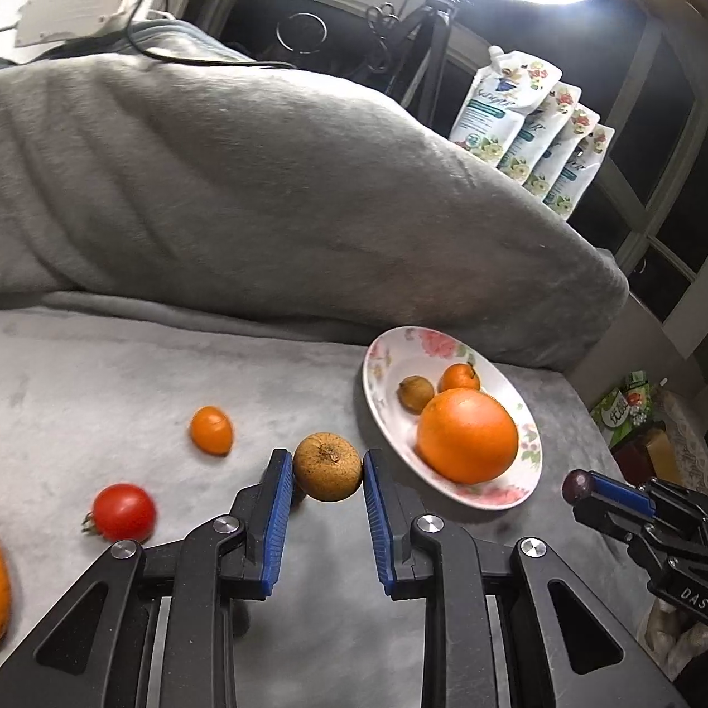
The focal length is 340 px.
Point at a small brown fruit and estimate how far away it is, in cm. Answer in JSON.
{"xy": [414, 394], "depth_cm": 26.3}
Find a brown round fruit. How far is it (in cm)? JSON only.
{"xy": [328, 466], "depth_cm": 11.9}
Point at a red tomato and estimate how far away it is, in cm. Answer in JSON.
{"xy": [123, 512], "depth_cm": 12.7}
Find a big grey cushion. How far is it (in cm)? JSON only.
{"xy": [235, 196], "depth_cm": 18.9}
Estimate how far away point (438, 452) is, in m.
0.21
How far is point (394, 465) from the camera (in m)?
0.23
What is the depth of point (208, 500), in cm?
17.2
